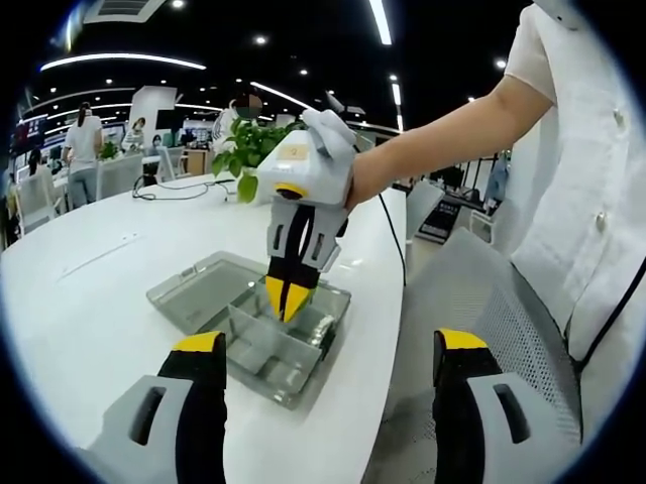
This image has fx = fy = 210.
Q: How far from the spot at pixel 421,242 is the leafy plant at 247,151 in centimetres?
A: 263.4 cm
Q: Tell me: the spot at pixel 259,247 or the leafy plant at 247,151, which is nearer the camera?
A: the spot at pixel 259,247
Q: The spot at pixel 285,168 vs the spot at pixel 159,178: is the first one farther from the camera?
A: no
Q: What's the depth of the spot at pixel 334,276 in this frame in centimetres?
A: 39.1 cm
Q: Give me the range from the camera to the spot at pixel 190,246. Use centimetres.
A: 38.7 cm
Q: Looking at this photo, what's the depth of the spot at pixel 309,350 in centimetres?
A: 18.4 cm
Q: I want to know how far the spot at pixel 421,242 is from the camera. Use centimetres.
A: 272.2 cm
